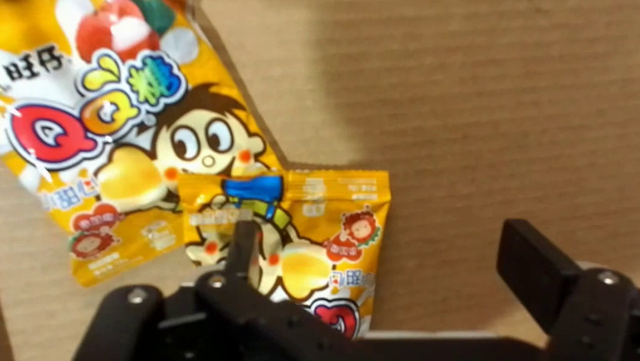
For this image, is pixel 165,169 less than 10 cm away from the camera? no
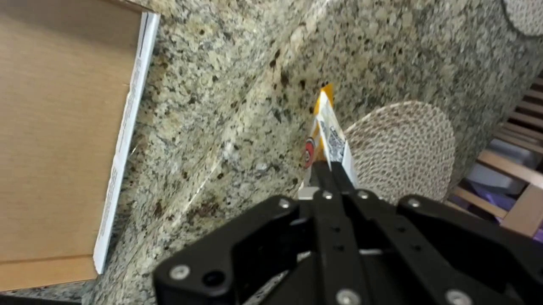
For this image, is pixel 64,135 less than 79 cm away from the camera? yes
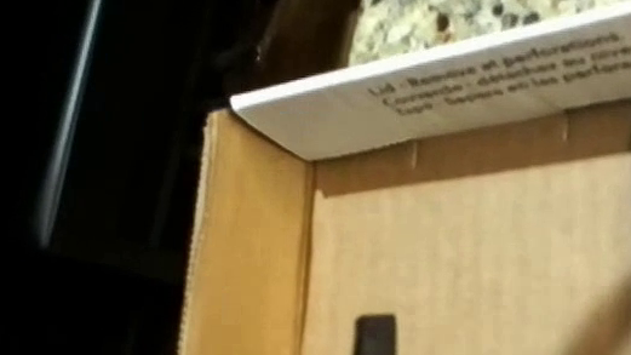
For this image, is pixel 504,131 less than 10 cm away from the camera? no
